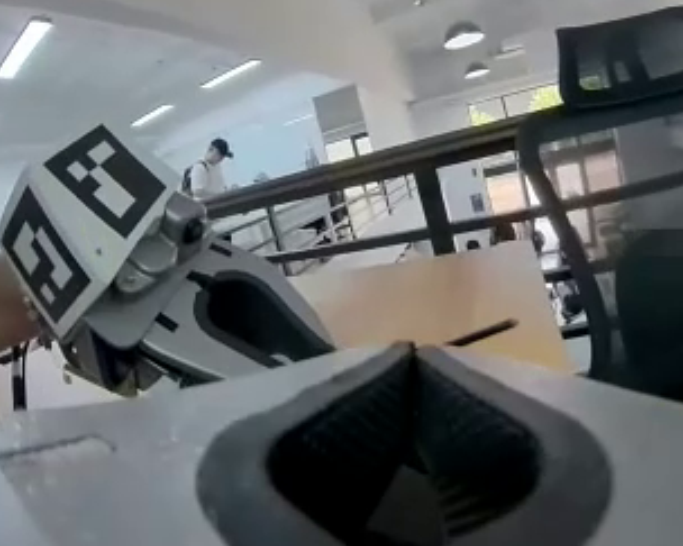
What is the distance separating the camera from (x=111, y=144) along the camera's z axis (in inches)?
6.64

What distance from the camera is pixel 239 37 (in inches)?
89.74

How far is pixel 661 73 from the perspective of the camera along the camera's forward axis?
34.9 centimetres

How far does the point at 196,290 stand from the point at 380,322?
37.1cm

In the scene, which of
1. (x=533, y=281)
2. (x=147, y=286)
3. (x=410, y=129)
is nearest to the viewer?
(x=147, y=286)

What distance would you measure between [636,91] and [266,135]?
19.729 feet

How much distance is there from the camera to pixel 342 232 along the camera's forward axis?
12.679ft

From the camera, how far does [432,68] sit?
4969mm

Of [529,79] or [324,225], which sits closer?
[324,225]

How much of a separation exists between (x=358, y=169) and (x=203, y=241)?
2.115 ft

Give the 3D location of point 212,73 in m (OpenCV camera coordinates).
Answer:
(-2.123, -2.939, 4.591)

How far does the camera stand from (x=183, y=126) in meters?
5.915

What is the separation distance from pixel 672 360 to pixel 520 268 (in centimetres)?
33.4

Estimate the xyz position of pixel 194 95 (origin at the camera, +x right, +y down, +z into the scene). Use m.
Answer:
(-2.622, -2.848, 5.153)

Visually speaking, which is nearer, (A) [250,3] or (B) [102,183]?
(B) [102,183]

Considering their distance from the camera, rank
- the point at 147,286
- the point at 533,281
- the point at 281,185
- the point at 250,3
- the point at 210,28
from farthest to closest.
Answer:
the point at 250,3 → the point at 210,28 → the point at 281,185 → the point at 533,281 → the point at 147,286

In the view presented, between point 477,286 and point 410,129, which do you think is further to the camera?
point 410,129

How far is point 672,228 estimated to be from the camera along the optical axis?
40.5cm

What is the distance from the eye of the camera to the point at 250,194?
0.960 m

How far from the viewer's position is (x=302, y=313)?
0.780 ft

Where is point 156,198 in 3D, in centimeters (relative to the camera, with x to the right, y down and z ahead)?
(-10.4, -3.7, 18.1)

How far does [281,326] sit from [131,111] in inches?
265.74

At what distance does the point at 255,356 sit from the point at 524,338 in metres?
0.314
